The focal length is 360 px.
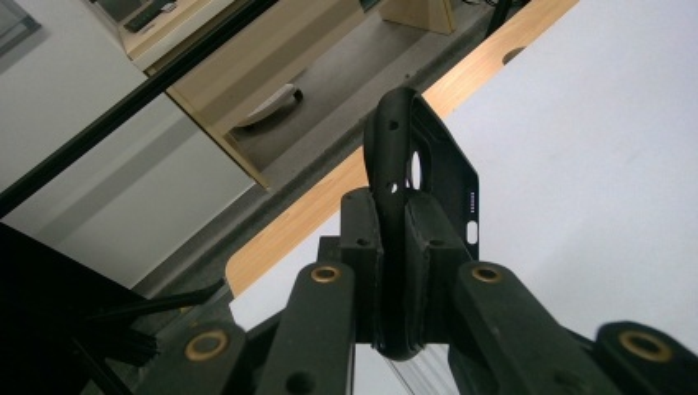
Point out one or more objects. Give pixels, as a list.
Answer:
- case (412, 157)

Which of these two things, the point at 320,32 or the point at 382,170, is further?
the point at 320,32

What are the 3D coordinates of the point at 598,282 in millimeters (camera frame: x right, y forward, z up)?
(213, 303, -73)

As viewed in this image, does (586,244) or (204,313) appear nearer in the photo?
(586,244)

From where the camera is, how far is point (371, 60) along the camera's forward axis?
1.886m

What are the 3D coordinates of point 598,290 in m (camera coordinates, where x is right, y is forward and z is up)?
(0.210, 0.299, -0.079)

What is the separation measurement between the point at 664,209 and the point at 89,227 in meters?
1.595

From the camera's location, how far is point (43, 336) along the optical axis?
103.5 cm

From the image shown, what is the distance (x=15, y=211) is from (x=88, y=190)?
21.1cm

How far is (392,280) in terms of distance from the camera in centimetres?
9.6

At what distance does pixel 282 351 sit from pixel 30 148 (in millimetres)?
1440

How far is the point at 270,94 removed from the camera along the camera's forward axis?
1438 mm

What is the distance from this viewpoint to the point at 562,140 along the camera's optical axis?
0.398 m

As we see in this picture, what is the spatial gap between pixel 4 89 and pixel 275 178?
3.060 feet

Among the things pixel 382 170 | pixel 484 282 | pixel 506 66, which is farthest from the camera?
pixel 506 66

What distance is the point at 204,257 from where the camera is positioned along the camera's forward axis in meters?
1.545

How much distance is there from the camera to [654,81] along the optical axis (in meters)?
0.390

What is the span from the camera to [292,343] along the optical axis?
55mm
